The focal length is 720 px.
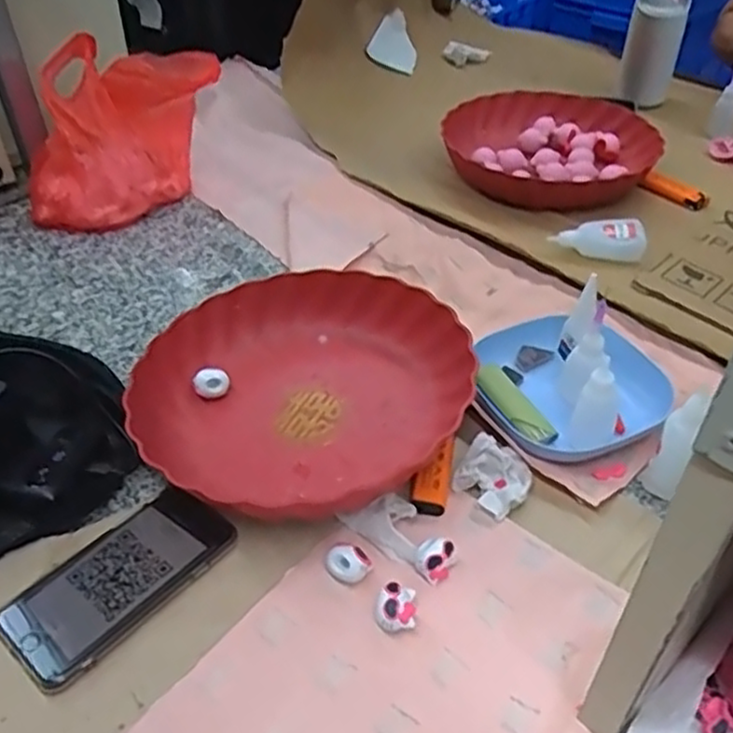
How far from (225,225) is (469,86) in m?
0.578

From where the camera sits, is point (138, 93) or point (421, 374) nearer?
point (421, 374)

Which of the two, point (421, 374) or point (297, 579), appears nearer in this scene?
point (297, 579)

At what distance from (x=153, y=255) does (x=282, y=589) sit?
1.428 feet

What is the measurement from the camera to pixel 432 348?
21.98 inches

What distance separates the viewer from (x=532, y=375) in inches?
23.04

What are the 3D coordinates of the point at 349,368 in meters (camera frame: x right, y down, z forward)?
(-0.014, 0.002, 0.593)

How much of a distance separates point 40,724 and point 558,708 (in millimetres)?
278

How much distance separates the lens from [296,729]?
38.0 cm

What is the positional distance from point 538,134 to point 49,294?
604 millimetres

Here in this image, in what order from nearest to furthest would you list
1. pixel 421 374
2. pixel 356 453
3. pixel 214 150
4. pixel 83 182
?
pixel 356 453, pixel 421 374, pixel 83 182, pixel 214 150

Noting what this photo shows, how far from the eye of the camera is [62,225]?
0.799m

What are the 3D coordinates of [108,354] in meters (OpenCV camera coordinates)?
(-0.226, -0.010, 0.630)

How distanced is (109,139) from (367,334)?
43.9 centimetres

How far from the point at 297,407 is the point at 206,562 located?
0.142 meters

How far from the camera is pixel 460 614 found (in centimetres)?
43.1

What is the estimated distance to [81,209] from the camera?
30.65 inches

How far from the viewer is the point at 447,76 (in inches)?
45.74

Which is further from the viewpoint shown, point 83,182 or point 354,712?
point 83,182

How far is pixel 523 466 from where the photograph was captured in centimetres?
51.1

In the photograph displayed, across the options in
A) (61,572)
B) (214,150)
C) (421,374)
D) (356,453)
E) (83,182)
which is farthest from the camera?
(214,150)

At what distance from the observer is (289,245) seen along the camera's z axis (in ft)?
2.455

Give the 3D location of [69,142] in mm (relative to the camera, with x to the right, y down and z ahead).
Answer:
(-323, -244, 782)
